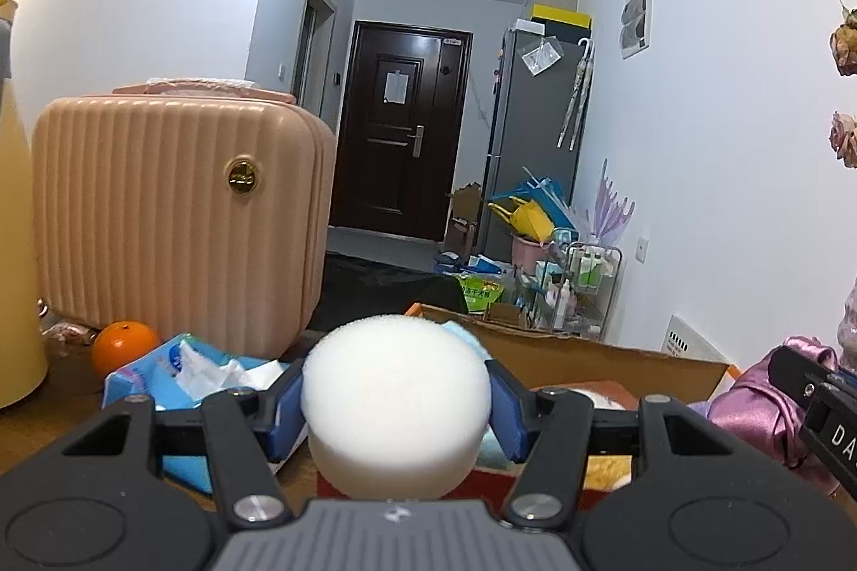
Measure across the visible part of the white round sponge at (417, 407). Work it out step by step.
Physical size ~ 5.0 cm
Opposite edges: (302, 407), (491, 407)
Apparent size = 491 - 302 = 189 px
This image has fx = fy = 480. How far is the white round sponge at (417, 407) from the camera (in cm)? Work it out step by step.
Distance from the camera = focal length * physical size / apparent size = 480 * 5.0 / 189 = 12.7 cm
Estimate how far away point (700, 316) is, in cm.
118.3
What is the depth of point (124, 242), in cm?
37.9
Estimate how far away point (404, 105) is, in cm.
454.6
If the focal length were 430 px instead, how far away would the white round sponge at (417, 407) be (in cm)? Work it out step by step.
Distance from the camera = focal length * physical size / apparent size = 430 * 5.0 / 189 = 11.4 cm
